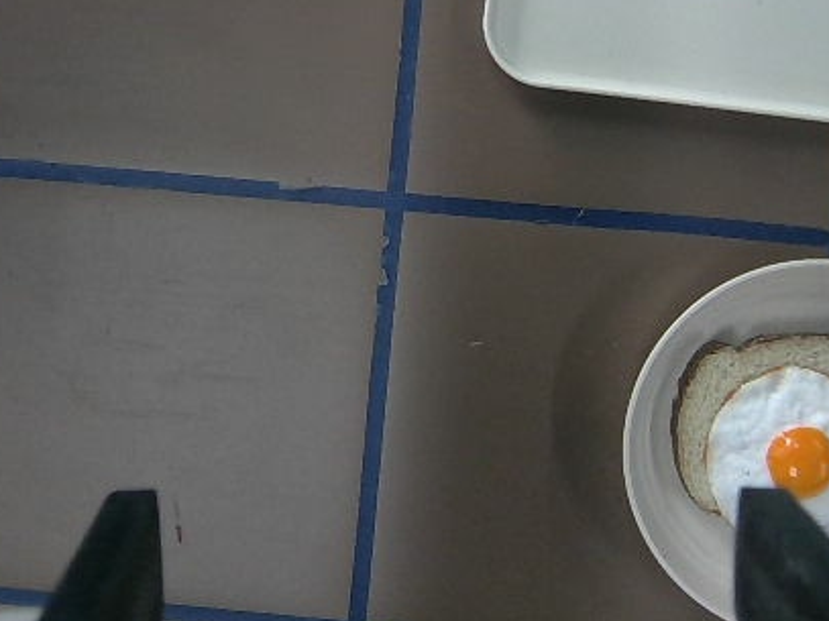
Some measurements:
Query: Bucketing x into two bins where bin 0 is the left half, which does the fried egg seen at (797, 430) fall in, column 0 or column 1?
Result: column 1
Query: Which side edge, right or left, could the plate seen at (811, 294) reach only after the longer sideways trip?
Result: left
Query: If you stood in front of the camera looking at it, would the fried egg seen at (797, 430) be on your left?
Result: yes
